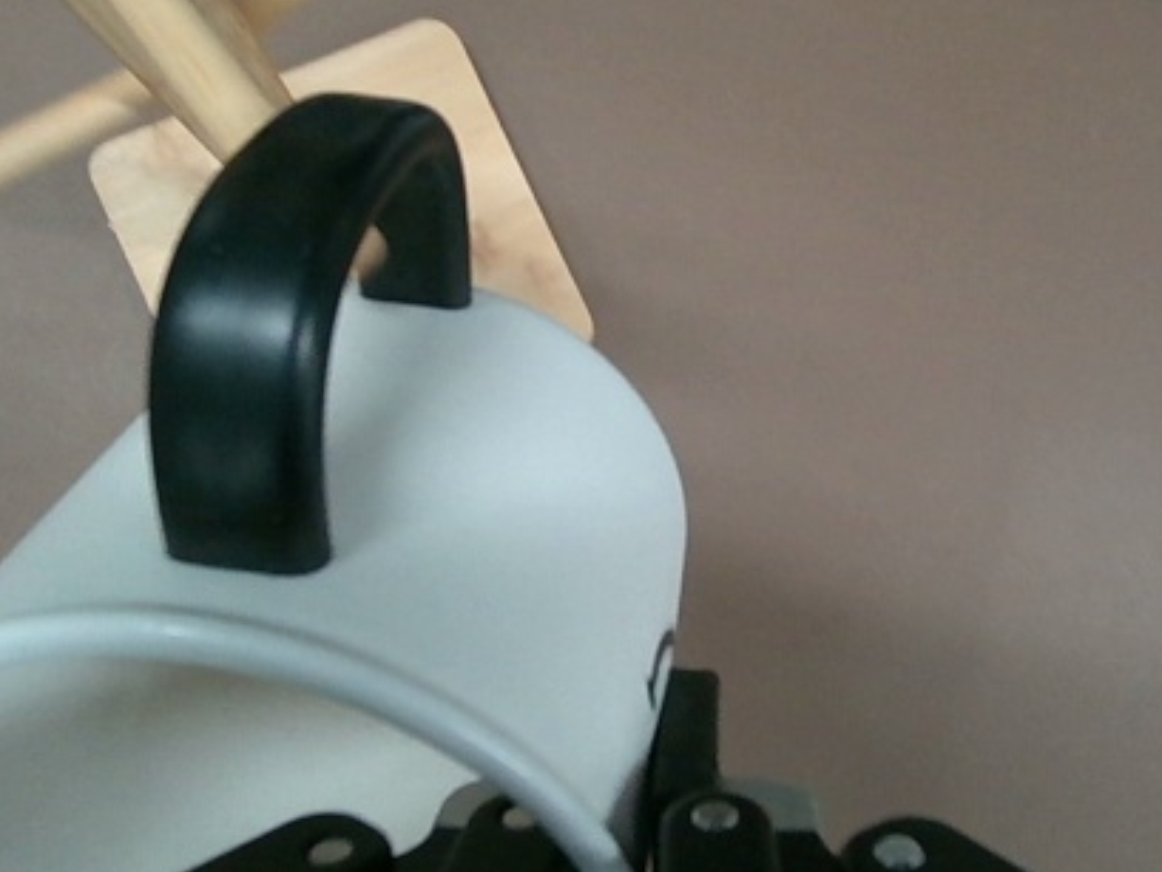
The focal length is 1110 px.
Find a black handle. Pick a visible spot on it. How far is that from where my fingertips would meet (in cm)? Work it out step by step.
Where the fingertips would meet: at (644, 772), depth ~ 16.4 cm
Black handle: at (308, 313), depth ~ 10.3 cm
Forward = object depth - fingertip depth = 10.3 - 16.4 = -6.1 cm
Right of the fingertips ~ -2.8 cm
Down from the fingertips ~ -6.6 cm
Straight-line distance = sqrt(forward**2 + right**2 + down**2) = sqrt((-6.1)**2 + (-2.8)**2 + (-6.6)**2) = 9.4 cm
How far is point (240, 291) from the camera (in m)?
0.10
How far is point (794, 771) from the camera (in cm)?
47.2
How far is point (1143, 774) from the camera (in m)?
0.50
